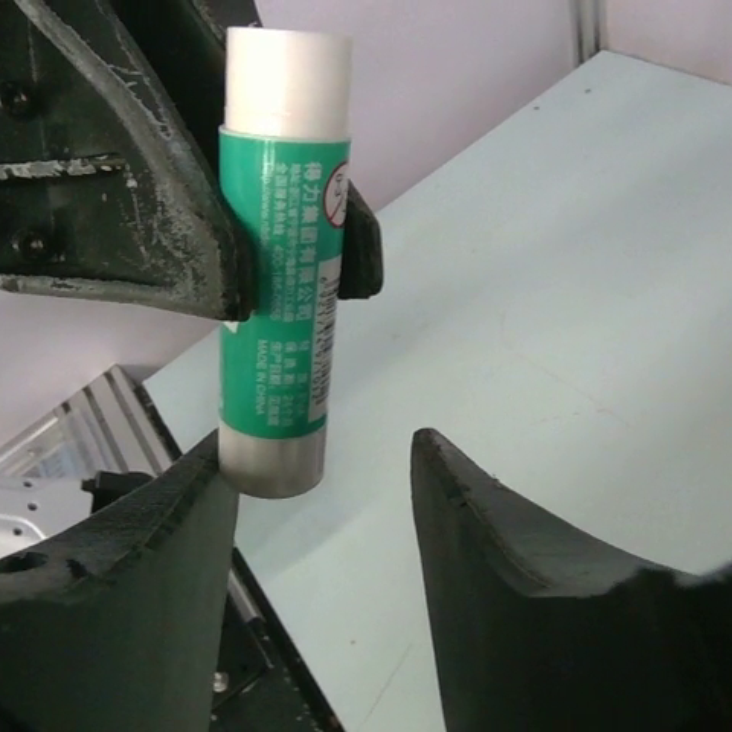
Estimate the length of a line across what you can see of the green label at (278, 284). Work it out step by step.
Physical span ≈ 4.5 cm
Opposite edges: (272, 438), (284, 141)
Apparent span = √((284 - 272)² + (438 - 141)²) = 297 px
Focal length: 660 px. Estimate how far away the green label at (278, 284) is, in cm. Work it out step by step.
Depth = focal length × physical span / apparent span = 660 × 4.5 / 297 = 10.0 cm
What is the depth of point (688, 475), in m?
0.472
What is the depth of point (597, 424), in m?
0.520
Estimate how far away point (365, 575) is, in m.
0.509
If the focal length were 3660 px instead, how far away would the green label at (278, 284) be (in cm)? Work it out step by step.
Depth = focal length × physical span / apparent span = 3660 × 4.5 / 297 = 55.5 cm
